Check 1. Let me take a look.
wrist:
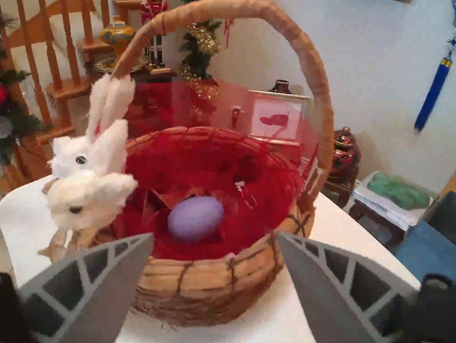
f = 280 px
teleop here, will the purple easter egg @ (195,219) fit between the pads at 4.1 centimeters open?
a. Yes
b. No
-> b. No
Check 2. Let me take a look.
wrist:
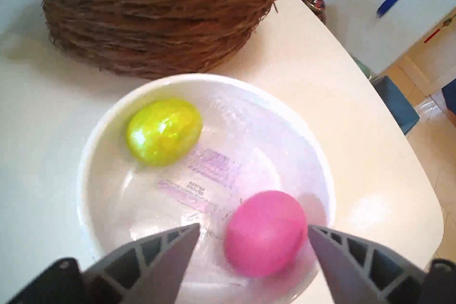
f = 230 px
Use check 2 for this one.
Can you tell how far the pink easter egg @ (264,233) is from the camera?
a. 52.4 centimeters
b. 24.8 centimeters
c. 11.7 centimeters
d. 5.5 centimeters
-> c. 11.7 centimeters
